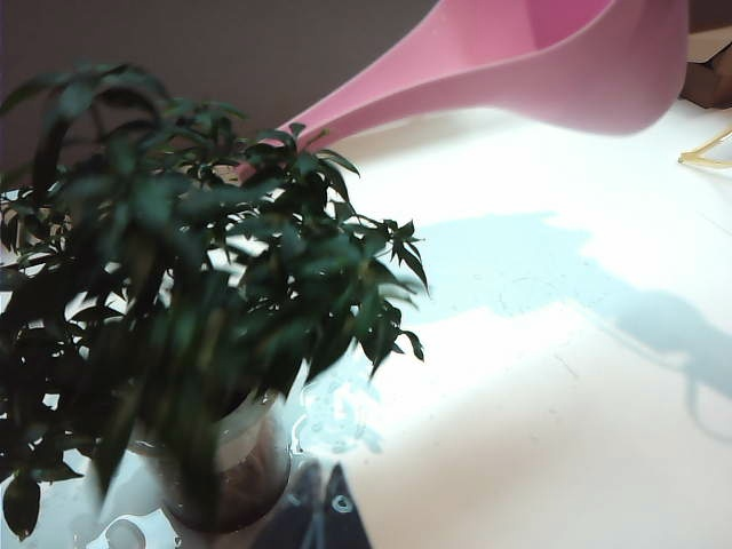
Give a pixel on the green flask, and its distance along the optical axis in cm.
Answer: Green flask not found
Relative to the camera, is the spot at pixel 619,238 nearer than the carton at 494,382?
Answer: Carton not visible
Give me the range from the camera to the tabletop at 549,435. In cm, please.
Answer: 46.0
